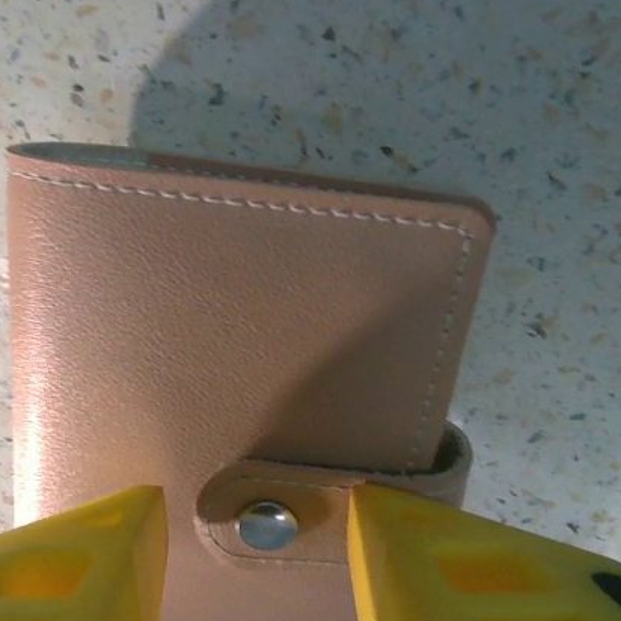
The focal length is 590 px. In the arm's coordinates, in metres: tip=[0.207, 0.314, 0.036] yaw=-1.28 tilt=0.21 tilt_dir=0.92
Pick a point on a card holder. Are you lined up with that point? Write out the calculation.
Card holder: pixel (231, 336)
Going straight down, the gripper lands at: (257, 514)
Gap right in the image: about -0.004 m
Gap up in the image: about 0.028 m
Image right, in the arm's axes = (cos(yaw), sin(yaw)) = (cos(-1.28), sin(-1.28)) = (0.287, -0.958)
Image up, in the arm's axes = (-sin(yaw), cos(yaw)) = (0.958, 0.287)
Move = gap right * image right + gap up * image up = -0.004 * (0.287, -0.958) + 0.028 * (0.958, 0.287) = (0.026, 0.012) m
Goal = tip + move = (0.207, 0.314) + (0.026, 0.012) = (0.233, 0.326) m
Length of the move = sqrt(0.026^2 + 0.012^2) = 0.029 m
Lined up (within 0.02 m)? 0.029 >= 0.02, so no
